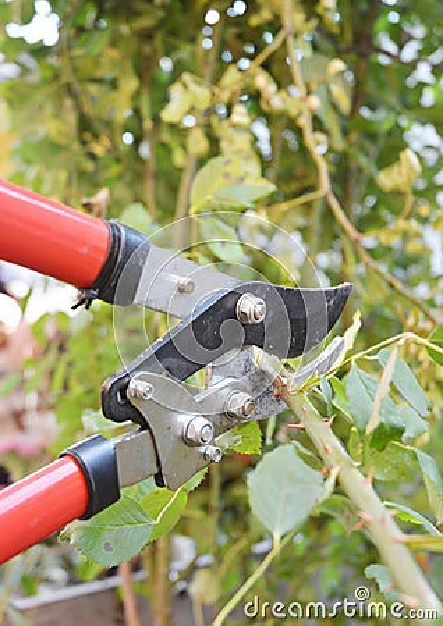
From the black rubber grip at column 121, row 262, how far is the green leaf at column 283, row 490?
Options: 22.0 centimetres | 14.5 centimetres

14.5 centimetres

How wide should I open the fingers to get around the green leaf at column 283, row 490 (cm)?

3.2 centimetres

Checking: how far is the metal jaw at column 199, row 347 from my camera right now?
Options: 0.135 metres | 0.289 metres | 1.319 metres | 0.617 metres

0.617 metres

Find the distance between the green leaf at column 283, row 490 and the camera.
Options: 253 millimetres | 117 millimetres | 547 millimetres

547 millimetres

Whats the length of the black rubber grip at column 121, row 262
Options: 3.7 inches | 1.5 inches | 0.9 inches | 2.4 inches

1.5 inches

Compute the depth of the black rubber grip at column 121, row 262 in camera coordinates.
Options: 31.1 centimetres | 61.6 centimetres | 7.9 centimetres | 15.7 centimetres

61.6 centimetres

